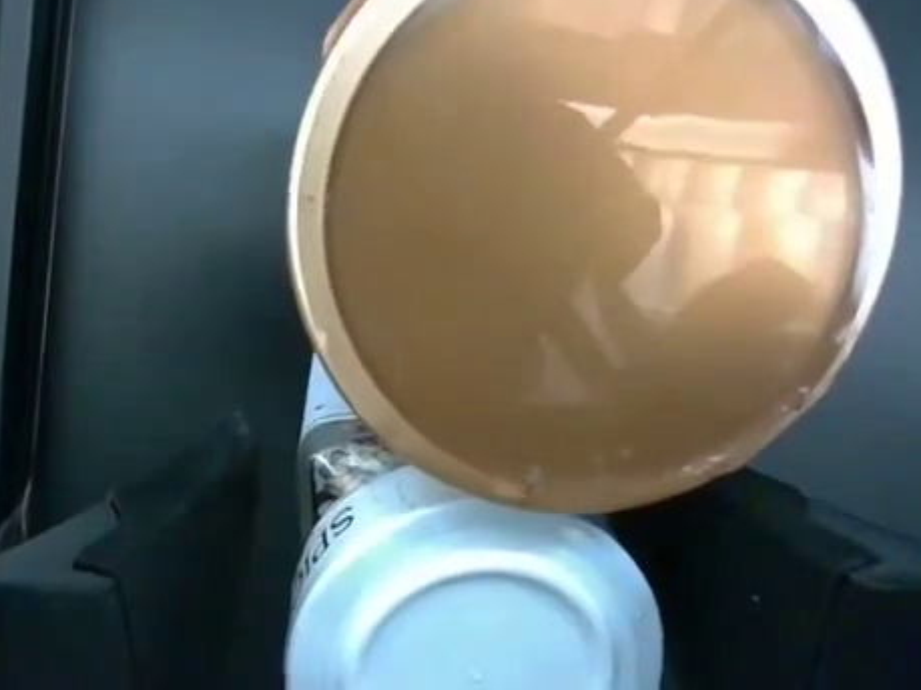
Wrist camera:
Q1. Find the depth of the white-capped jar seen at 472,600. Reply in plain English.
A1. About 0.073 m from the camera.

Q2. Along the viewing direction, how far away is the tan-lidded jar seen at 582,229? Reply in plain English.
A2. Somewhere near 0.064 m.

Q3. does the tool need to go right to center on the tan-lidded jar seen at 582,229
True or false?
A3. true

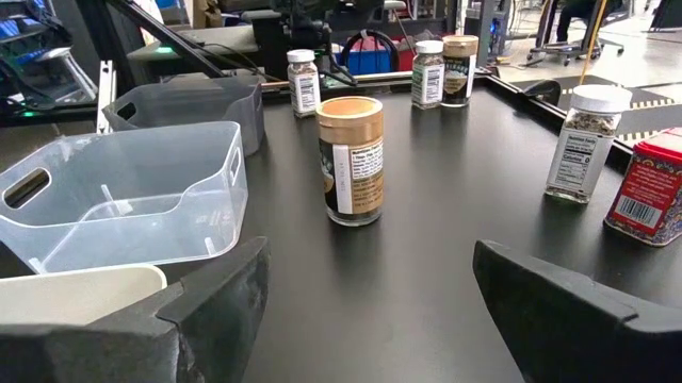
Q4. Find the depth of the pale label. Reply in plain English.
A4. About 0.306 m from the camera.

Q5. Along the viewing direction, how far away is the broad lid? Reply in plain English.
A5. Somewhere near 0.291 m.

